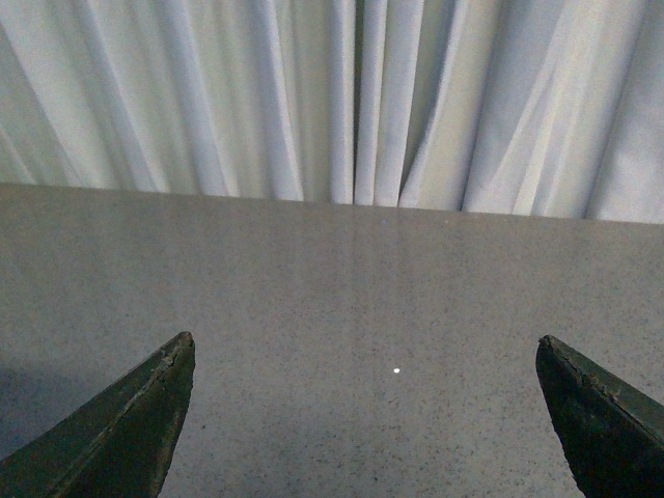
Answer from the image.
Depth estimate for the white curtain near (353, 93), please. 59.6 centimeters
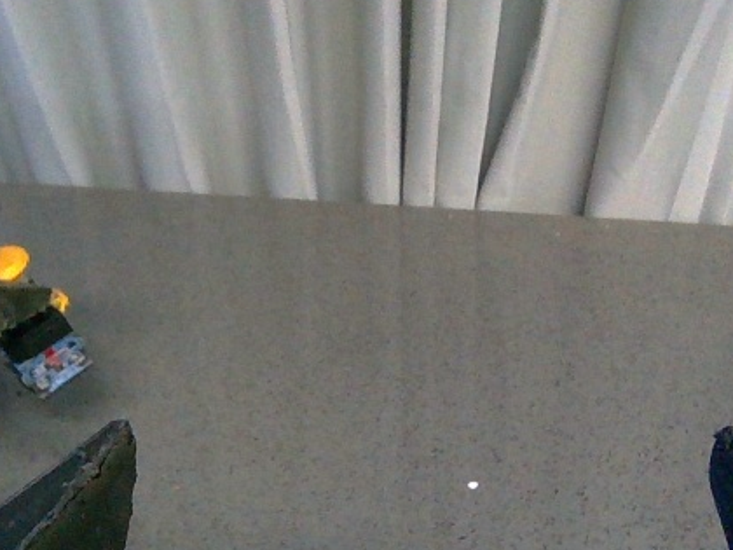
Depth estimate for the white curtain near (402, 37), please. 61.6 centimeters
